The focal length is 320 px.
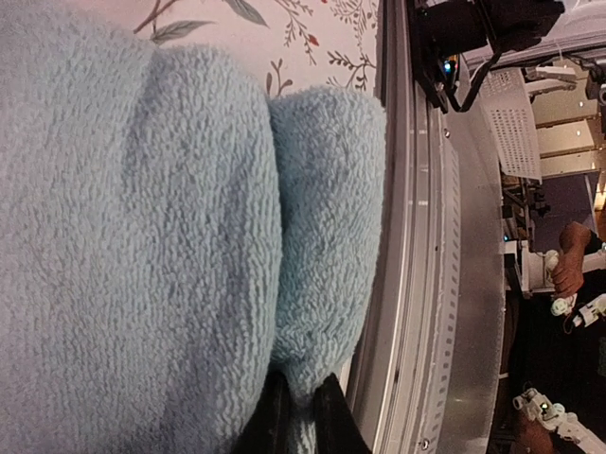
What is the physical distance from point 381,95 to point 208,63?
0.157 meters

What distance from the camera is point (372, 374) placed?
0.557 ft

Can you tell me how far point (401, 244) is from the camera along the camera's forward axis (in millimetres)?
193

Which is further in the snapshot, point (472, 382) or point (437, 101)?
point (472, 382)

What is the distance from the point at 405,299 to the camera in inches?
7.51

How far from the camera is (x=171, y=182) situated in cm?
6.9

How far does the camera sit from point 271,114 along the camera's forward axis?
8.8cm

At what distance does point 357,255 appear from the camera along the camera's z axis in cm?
8.6

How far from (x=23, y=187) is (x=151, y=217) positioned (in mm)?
30

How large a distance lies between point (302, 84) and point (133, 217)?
0.330 feet

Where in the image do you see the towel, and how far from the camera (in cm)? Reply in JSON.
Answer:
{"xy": [142, 236], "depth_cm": 6.6}

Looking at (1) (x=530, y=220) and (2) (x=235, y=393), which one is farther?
(1) (x=530, y=220)

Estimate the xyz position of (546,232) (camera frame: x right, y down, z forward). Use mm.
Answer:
(2540, 99, 2657)

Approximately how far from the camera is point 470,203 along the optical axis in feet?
1.125

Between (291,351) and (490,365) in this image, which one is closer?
(291,351)

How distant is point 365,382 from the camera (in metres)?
0.170

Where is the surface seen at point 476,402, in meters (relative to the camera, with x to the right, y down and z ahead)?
(0.239, 0.244, 0.346)
